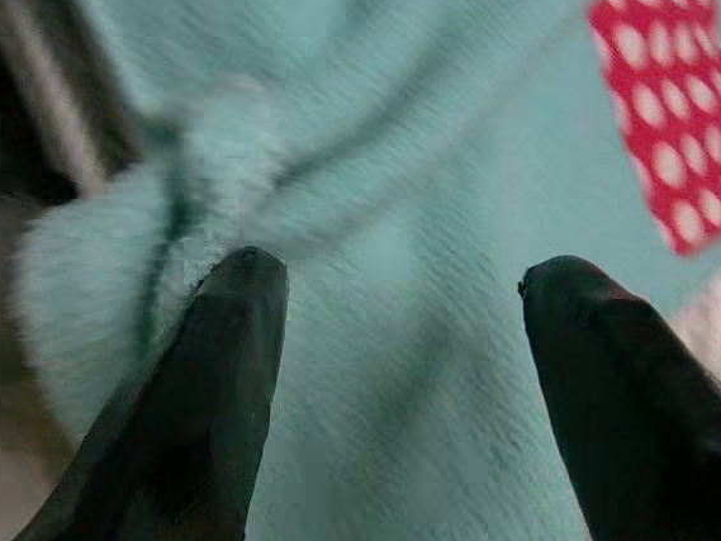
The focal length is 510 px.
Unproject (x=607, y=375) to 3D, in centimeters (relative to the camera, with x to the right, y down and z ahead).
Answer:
(3.3, 1.4, 6.9)

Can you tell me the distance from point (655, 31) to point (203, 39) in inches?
8.72

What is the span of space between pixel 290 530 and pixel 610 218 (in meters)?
0.15

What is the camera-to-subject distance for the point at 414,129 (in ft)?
0.36

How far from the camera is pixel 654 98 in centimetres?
22.5

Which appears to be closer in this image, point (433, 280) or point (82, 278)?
point (82, 278)

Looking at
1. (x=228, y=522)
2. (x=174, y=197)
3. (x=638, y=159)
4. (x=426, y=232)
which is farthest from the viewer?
(x=638, y=159)

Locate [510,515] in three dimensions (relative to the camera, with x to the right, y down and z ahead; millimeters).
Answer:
(32, 53, 112)

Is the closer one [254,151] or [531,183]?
[254,151]

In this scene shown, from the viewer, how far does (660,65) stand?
0.23 metres

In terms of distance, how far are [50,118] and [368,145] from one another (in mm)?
115

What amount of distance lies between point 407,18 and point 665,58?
186mm

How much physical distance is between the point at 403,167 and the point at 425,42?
0.03 metres

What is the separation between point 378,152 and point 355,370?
4.7 centimetres

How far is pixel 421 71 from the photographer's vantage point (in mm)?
112

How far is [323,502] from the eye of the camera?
4.31 inches

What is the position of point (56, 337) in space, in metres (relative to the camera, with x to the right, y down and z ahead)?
(-0.051, 0.011, 0.087)

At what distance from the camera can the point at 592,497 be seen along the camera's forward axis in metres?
0.07

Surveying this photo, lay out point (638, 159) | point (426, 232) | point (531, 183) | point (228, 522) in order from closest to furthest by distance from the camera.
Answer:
point (228, 522), point (426, 232), point (531, 183), point (638, 159)

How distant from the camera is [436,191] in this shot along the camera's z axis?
116mm

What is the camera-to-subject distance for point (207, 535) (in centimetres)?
6.4

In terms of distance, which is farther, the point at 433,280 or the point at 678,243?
the point at 678,243

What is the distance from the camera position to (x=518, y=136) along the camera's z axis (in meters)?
0.14
